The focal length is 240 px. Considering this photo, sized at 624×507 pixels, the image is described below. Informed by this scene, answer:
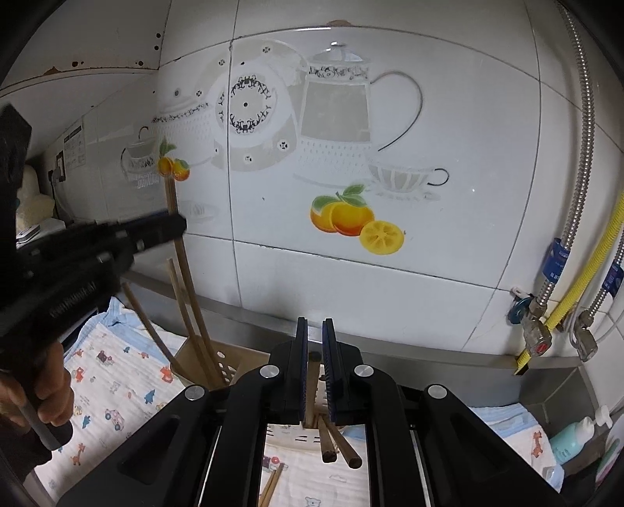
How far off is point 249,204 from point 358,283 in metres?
0.15

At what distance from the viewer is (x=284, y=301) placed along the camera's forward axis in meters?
0.32

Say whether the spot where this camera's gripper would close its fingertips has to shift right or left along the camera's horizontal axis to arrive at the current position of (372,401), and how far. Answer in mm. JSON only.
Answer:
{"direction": "right", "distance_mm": 18}

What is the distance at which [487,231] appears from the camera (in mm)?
199

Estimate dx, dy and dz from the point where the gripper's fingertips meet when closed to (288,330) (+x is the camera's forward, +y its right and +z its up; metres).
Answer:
(0.190, -0.033, -0.052)

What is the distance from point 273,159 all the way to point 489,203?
0.23m

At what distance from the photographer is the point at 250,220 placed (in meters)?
0.27

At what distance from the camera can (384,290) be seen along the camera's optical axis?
26.8 centimetres

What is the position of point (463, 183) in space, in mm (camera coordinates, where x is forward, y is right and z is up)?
(186, 145, 78)

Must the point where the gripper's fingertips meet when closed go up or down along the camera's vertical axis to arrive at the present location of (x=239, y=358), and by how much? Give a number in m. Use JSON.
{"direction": "down", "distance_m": 0.071}

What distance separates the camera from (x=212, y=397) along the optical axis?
0.218 feet

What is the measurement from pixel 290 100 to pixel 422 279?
0.23 metres

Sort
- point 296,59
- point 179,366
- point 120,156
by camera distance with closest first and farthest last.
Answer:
1. point 296,59
2. point 179,366
3. point 120,156

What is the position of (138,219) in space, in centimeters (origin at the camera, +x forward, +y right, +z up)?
(12.3, -11.1, 2.9)

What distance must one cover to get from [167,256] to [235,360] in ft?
0.70

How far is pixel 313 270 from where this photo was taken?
0.28m

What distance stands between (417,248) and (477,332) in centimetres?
16.0

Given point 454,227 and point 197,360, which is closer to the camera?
point 454,227

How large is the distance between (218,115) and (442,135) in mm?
230

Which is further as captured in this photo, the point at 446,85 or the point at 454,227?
the point at 454,227

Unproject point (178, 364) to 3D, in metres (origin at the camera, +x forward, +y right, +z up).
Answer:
(0.215, -0.144, -0.107)

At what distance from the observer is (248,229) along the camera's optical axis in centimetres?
27.7

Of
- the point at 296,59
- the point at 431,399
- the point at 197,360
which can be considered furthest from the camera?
the point at 197,360

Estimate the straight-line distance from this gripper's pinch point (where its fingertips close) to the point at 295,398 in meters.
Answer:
0.06

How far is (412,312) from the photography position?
0.891 ft

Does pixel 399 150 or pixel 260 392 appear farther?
pixel 399 150

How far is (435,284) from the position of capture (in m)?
0.25
